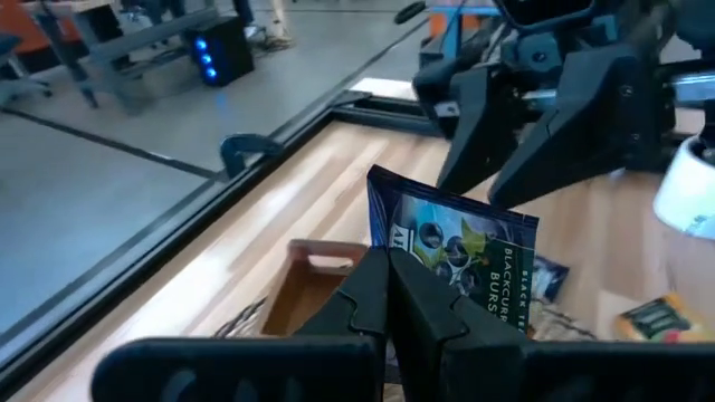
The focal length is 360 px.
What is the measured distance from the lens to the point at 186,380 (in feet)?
0.114

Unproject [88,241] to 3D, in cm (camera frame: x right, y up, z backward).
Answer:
(-138.8, -19.1, -183.2)

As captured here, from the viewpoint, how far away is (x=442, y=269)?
0.410 ft

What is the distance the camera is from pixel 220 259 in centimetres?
39.4

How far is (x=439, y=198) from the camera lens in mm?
128

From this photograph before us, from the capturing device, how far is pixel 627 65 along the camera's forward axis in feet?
0.482

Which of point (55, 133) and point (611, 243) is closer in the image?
point (611, 243)

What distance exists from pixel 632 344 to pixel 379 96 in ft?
2.049

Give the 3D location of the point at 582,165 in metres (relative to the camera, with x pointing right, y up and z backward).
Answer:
(0.104, 0.018, -0.168)

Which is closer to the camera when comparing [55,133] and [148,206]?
[148,206]

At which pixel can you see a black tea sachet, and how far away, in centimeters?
(460,260), 12.7 centimeters

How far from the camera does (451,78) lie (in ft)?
0.763

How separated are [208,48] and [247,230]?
10.690 feet

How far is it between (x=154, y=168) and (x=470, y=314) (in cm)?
266.1

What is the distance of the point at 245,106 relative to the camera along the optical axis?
9.550ft

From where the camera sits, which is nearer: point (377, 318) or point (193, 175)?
point (377, 318)

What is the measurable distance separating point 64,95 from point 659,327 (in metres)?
4.809

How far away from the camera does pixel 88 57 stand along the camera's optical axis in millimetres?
3231
